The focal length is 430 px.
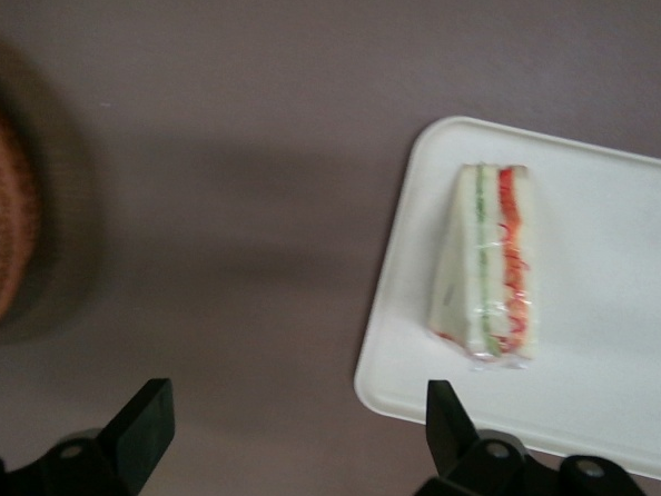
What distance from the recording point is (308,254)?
0.366 m

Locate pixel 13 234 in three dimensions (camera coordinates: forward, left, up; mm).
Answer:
(327, 239, 11)

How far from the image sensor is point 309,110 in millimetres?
333

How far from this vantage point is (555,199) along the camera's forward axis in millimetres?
330

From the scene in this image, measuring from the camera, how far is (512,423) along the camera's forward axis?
390 millimetres

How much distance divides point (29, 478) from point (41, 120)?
13.58 inches

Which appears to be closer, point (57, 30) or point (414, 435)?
point (57, 30)

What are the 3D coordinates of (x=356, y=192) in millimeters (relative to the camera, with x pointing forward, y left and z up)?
(347, -21, 44)

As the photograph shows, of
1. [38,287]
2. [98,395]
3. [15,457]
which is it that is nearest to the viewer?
[38,287]

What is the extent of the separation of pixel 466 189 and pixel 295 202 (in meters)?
0.165

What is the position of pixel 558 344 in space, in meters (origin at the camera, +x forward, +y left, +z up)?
(0.364, -0.194, -0.082)

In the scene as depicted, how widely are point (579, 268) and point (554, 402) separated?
0.126 metres

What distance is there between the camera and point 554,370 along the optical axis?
0.371 meters

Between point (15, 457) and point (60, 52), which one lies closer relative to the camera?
point (60, 52)

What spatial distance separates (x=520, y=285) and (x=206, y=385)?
1.049ft

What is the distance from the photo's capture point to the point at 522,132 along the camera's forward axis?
319 millimetres

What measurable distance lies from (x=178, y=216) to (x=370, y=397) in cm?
23.6

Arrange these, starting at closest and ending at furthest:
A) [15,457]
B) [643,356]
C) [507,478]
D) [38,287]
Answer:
[507,478], [643,356], [38,287], [15,457]

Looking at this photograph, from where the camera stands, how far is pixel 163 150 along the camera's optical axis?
354mm

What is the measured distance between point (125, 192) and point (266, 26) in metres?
0.180

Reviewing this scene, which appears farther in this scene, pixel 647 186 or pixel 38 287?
pixel 38 287

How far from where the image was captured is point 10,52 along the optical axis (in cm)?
34.4

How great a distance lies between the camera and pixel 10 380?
43.8 cm
